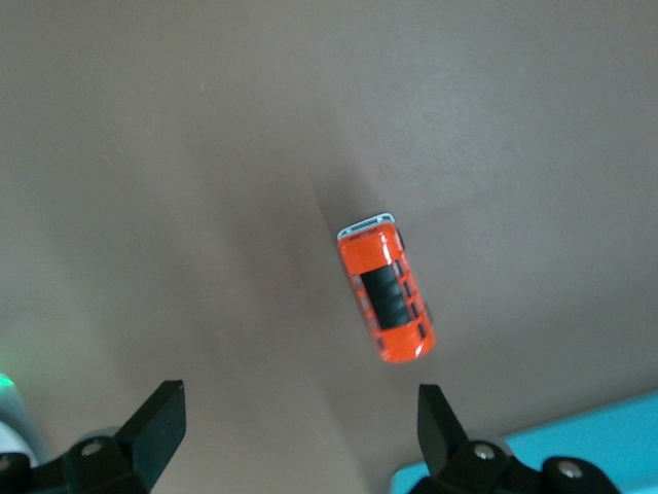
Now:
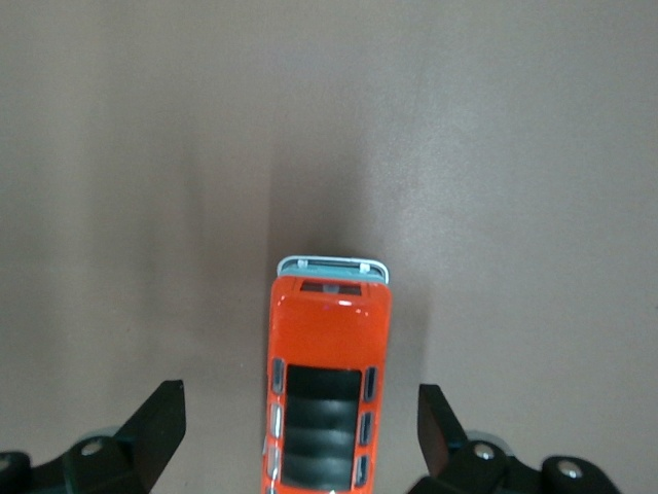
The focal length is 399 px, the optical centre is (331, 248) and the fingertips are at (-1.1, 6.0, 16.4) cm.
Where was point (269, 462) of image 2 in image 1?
[371, 324]
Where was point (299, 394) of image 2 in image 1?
[370, 286]
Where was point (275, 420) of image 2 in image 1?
[365, 303]
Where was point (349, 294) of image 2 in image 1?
[372, 233]
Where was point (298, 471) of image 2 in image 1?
[386, 323]
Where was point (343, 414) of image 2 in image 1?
[394, 287]
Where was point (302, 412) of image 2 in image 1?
[375, 293]
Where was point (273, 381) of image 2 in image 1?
[356, 285]
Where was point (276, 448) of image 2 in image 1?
[372, 316]
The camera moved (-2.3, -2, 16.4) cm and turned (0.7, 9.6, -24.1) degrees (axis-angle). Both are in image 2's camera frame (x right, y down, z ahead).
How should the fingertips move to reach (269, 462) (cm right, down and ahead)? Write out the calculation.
Match in image 1: (371, 324)
Lens distortion: small
With the camera's turn undone = (371, 324) rotated by (-0.7, -9.6, 24.1) degrees = (270, 325)
Parallax in y = 325 - 462 = -137 px
Pixels from centre = 325 - 248 = 77 px
Depth = (focal length · move down - pixels from centre · move ahead) / parallax = (399 · (-2) - 77 · 16.4) / (-137) = (-798 - 1262.8) / (-137) = -2060.8 / (-137) = 15.0 cm
Right of the camera = (x - centre x) · depth / focal length = (269 - 331) · 15.0 / 399 = -2.3 cm
Down from the camera = (y - centre y) · depth / focal length = (462 - 248) · 15.0 / 399 = 8.0 cm
Offset = (right, down, depth) - fingertips = (-2.3, 8.0, 15.0) - (-1.1, 6.0, 16.4) = (-1.2, 2.0, -1.4) cm
Between the fingers? no
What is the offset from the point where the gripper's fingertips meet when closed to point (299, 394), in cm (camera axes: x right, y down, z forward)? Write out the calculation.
Match in image 1: (370, 286)
Lens distortion: small
With the camera's turn undone = (370, 286) rotated by (-0.7, -9.6, 24.1) degrees = (285, 290)
Parallax in y = 290 - 394 = -104 px
Pixels from centre = 290 - 248 = 42 px
Depth = (focal length · move down - pixels from centre · move ahead) / parallax = (399 · (-2) - 42 · 16.4) / (-104) = (-798 - 688.8) / (-104) = -1486.8 / (-104) = 14.3 cm
Right of the camera = (x - centre x) · depth / focal length = (299 - 331) · 14.3 / 399 = -1.1 cm
Down from the camera = (y - centre y) · depth / focal length = (394 - 248) · 14.3 / 399 = 5.2 cm
Offset = (right, down, depth) - fingertips = (-1.1, 5.2, 14.3) - (-1.1, 6.0, 16.4) = (0.0, -0.8, -2.1) cm
Between the fingers? yes
